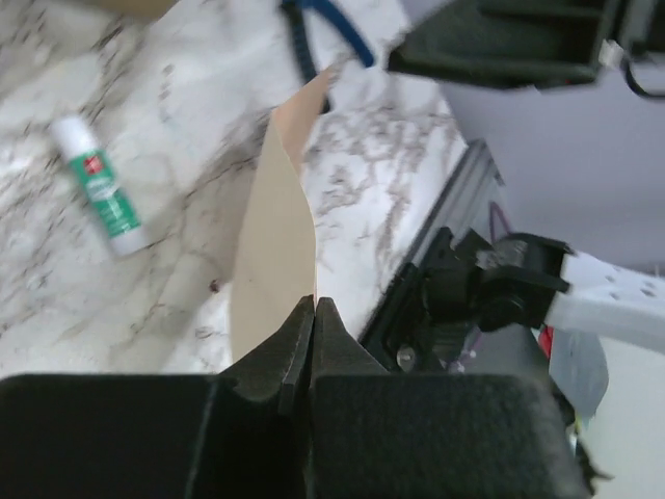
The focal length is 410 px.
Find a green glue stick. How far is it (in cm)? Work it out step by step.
Location: (81, 151)
Endpoints: (63, 117), (136, 251)
Apparent span = sqrt((136 - 63)^2 + (251 - 117)^2) = 153 px
Physical span ≈ 8.2 cm
Depth = focal length * physical span / apparent span = 410 * 8.2 / 153 = 22.0 cm
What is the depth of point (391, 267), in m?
0.446
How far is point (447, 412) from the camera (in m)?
0.031
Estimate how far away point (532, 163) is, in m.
0.629
